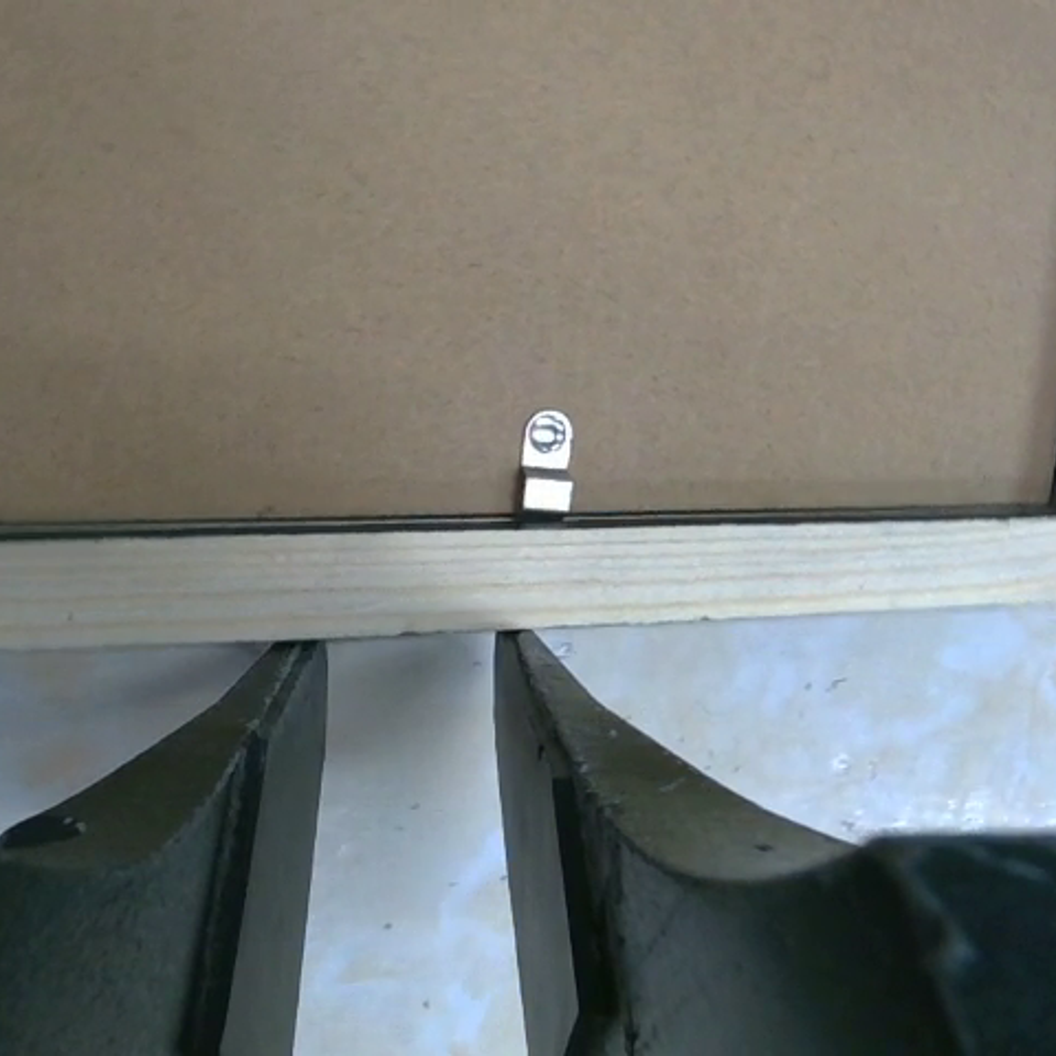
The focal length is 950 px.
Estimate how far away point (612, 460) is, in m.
0.150
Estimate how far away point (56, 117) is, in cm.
12.3
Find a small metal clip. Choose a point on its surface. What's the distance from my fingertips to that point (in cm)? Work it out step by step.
Where the fingertips would meet: pixel (409, 652), depth ≈ 14.9 cm
Small metal clip: pixel (546, 496), depth ≈ 14.8 cm
Ahead = object depth − fingertip depth = 14.8 − 14.9 = -0.1 cm
Right of the fingertips ≈ 2.1 cm
Down from the fingertips ≈ -2.4 cm
Total distance = √(ahead² + right² + down²) = √((-0.1)² + 2.1² + (-2.4)²) = 3.2 cm
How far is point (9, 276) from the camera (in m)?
0.123
